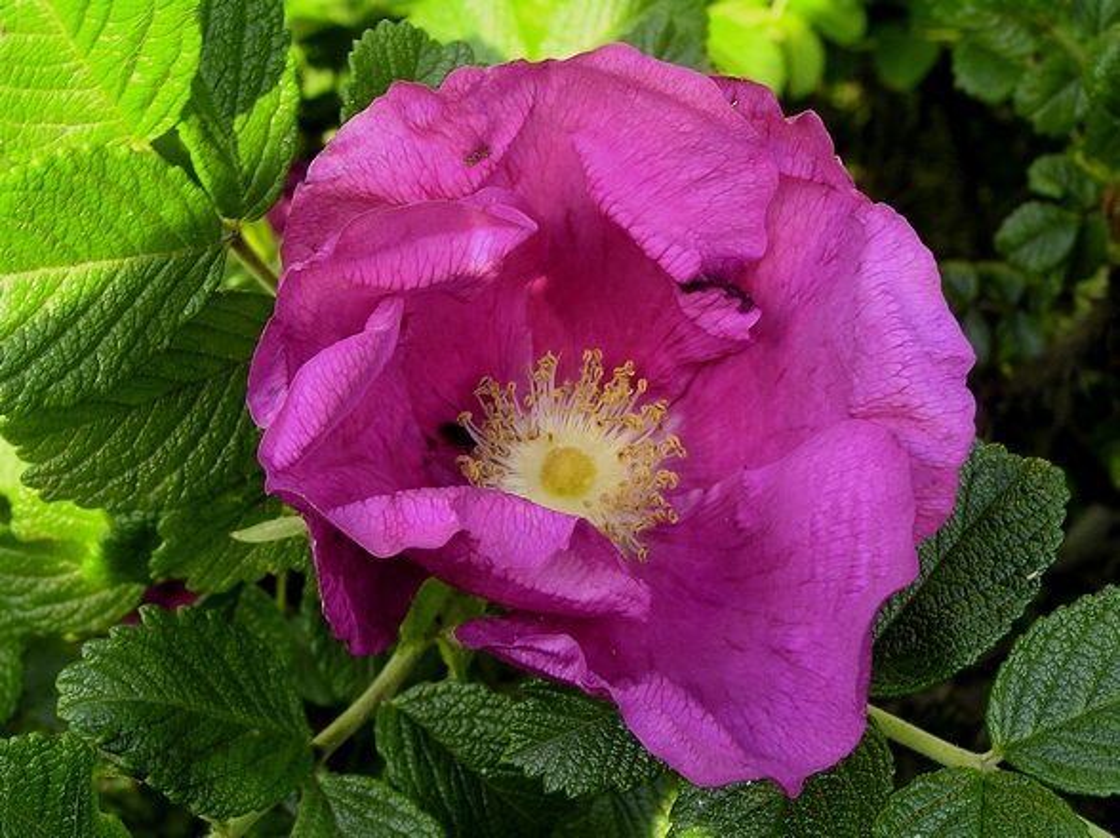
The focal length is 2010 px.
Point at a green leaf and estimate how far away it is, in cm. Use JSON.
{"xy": [191, 711], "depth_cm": 21.8}
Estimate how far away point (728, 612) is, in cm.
21.9
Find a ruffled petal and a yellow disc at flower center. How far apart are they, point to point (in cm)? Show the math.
Ruffled petal: at (747, 616), depth: about 21.6 cm
Yellow disc at flower center: at (578, 448), depth: about 25.5 cm
Offset across the image: about 2.5 cm
Depth offset = 25.5 - 21.6 = 3.9 cm
Straight-line distance = sqrt(offset across the image^2 + depth offset^2) = sqrt(2.5^2 + 3.9^2) = 4.6 cm
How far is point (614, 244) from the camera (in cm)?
23.1
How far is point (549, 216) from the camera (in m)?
0.23
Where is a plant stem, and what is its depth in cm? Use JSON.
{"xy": [930, 743], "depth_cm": 22.1}
